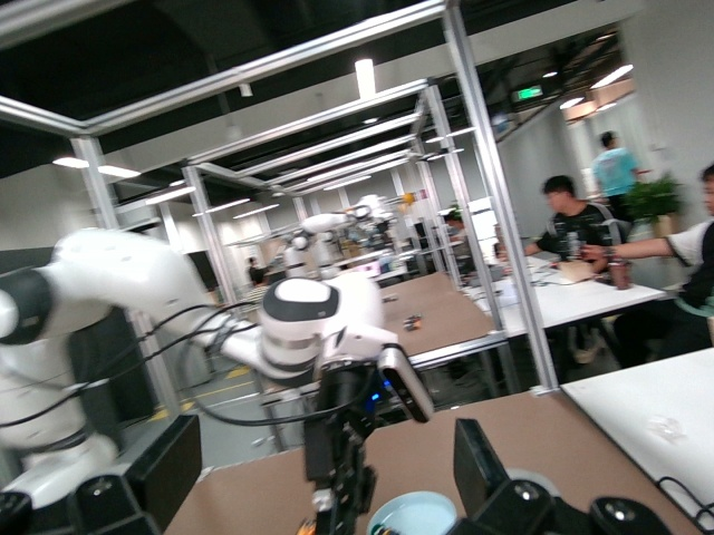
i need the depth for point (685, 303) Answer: 201.8cm
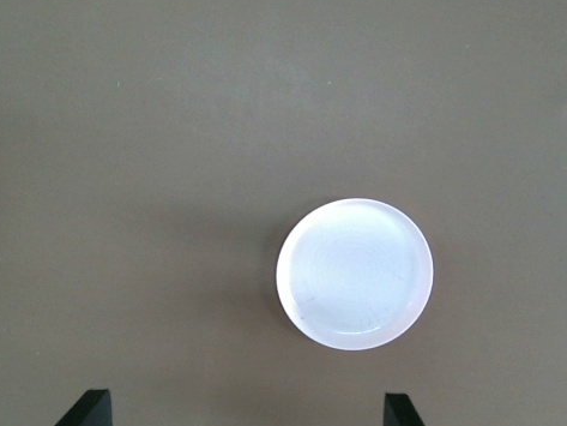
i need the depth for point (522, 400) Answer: 58.3cm
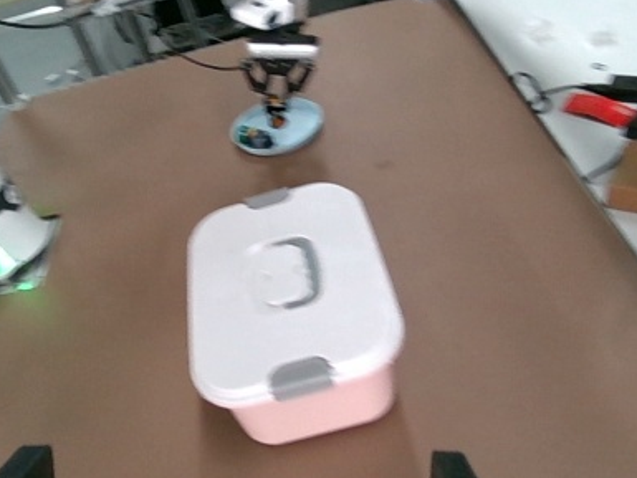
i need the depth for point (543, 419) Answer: 74.7cm
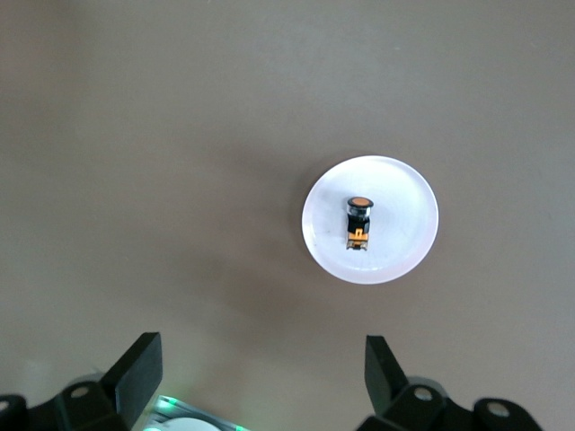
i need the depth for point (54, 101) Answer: 48.6cm
